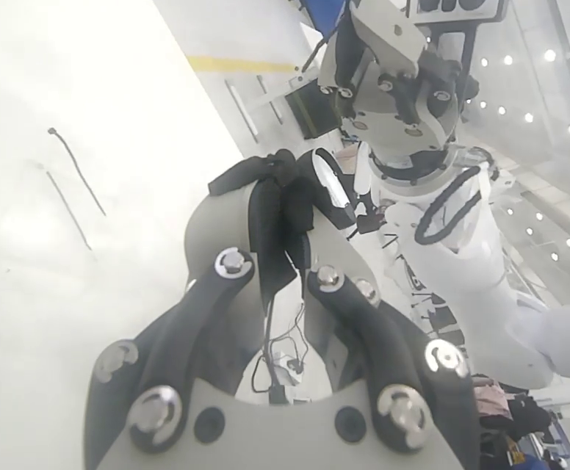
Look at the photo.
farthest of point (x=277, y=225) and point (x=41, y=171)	Point (x=41, y=171).
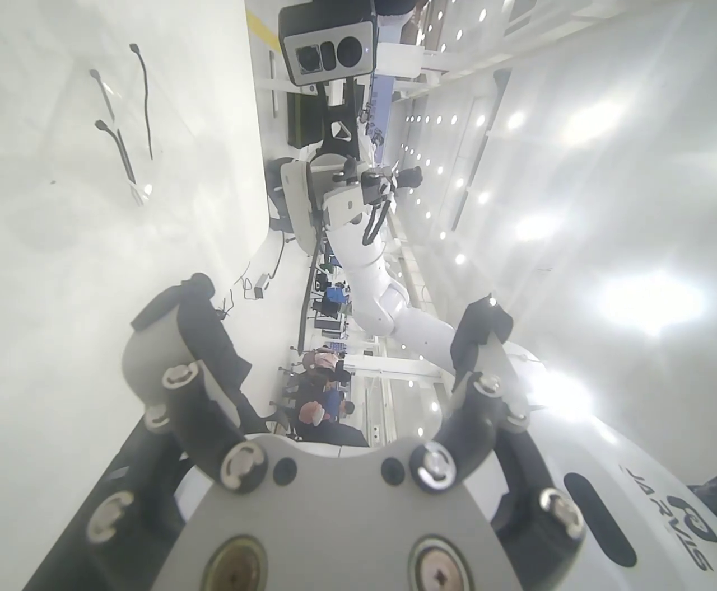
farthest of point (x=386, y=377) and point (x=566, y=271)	Point (x=386, y=377).
